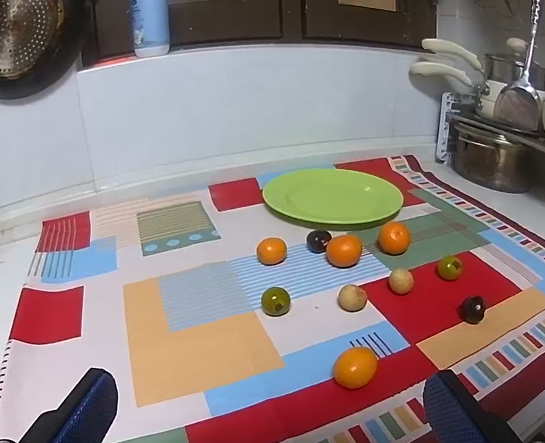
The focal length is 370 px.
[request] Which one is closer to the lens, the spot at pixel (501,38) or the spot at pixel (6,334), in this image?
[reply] spot at pixel (6,334)
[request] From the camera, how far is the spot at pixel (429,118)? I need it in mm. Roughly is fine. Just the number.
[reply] 773
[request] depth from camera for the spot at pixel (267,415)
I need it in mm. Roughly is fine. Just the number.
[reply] 247
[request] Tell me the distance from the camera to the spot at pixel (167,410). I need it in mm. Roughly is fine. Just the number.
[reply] 251
